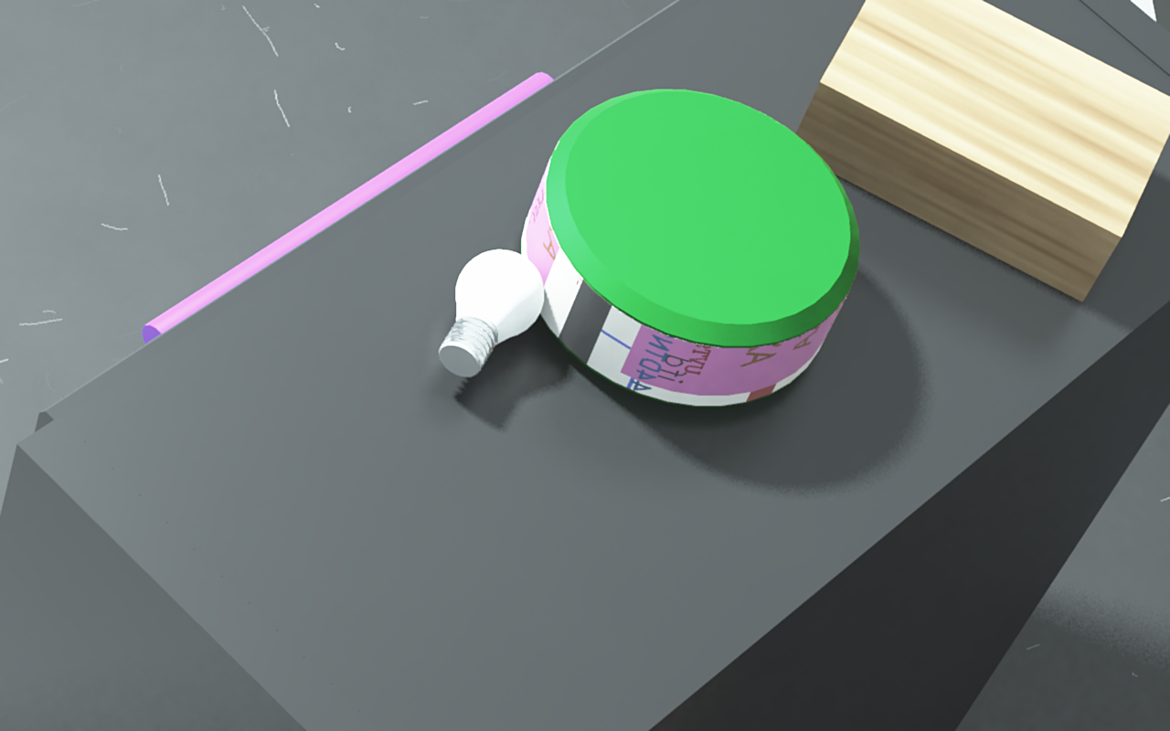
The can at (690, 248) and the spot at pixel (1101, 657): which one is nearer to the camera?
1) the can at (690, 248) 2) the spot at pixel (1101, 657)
1

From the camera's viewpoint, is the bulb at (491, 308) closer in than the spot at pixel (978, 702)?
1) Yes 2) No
1

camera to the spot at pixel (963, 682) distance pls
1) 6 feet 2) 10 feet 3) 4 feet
3

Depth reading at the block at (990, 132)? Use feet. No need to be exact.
3 feet

